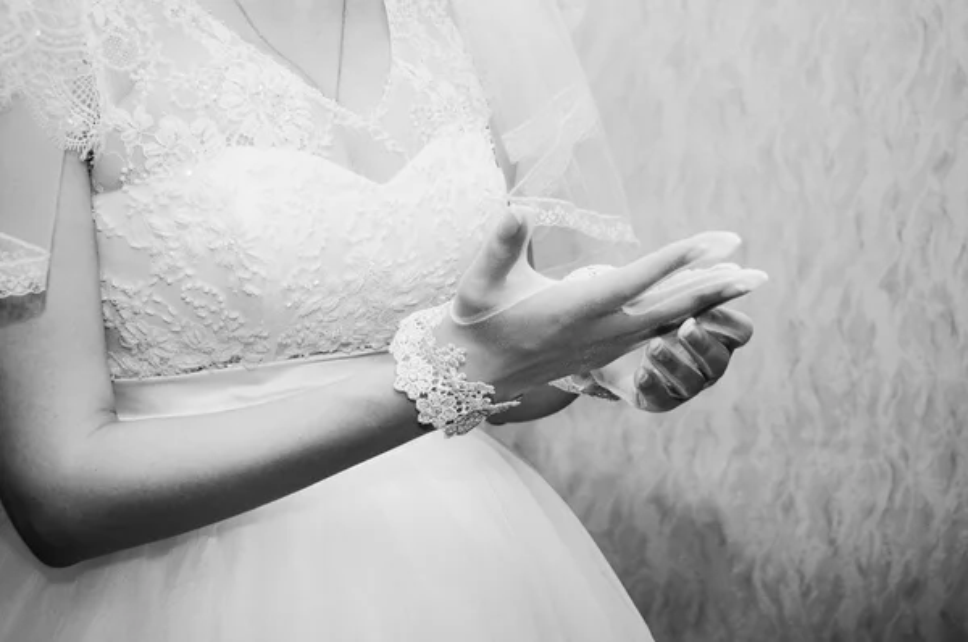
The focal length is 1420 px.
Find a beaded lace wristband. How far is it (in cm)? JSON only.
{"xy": [586, 379], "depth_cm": 78.9}
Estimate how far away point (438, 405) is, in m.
0.69
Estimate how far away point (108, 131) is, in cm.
71.0
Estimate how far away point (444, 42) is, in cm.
85.7
